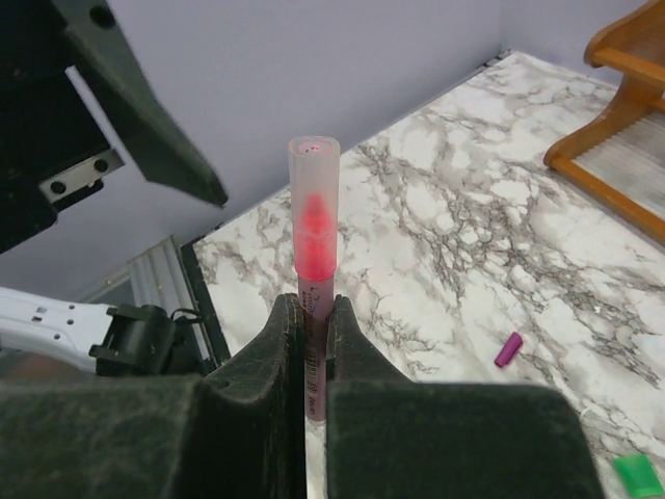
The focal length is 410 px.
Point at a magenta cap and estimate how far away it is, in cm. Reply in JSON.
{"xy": [507, 348], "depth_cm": 43.9}
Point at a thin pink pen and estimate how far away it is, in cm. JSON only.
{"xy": [314, 224], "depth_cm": 10.7}
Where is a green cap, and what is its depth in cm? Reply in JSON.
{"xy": [634, 473], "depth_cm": 34.1}
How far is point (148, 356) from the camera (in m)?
0.442
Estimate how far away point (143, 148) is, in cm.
15.7
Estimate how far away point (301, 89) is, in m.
0.680
